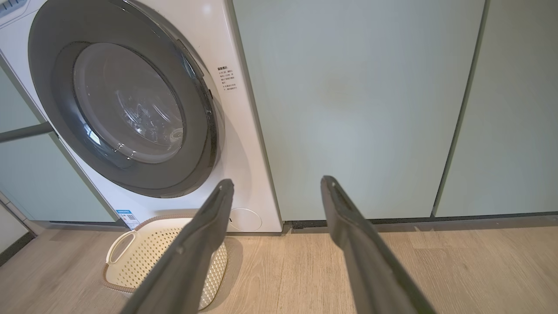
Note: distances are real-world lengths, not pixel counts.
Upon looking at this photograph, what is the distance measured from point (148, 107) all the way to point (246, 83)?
260 millimetres

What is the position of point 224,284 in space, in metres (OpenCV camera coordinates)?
(-0.142, 0.357, 0.584)

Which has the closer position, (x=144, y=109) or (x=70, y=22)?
(x=70, y=22)

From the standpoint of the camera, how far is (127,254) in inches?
23.27

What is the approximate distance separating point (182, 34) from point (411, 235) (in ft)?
2.525

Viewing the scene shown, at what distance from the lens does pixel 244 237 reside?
2.329 feet

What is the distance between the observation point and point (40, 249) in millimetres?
890

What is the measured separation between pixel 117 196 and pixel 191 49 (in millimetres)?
579

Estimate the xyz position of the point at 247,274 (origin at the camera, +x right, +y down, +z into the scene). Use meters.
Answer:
(-0.080, 0.336, 0.596)

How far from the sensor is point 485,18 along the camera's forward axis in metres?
0.321

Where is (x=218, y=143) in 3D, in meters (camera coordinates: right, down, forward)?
(-0.129, -0.026, 0.478)

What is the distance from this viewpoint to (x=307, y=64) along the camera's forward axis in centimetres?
39.6

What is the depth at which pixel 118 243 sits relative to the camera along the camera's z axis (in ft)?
1.869

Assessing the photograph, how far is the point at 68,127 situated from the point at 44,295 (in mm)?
623

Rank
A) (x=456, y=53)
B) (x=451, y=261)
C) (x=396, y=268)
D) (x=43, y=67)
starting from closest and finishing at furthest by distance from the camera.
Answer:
(x=396, y=268)
(x=456, y=53)
(x=43, y=67)
(x=451, y=261)

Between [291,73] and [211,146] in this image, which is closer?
[291,73]

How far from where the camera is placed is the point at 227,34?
382 mm

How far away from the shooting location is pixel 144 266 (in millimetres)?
633

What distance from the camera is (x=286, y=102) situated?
43.9 centimetres

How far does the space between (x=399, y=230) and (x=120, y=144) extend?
2.793 ft

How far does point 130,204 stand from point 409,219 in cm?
86.6

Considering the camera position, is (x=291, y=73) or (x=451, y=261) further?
(x=451, y=261)

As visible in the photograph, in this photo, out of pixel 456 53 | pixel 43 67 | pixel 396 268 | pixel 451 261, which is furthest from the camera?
pixel 451 261
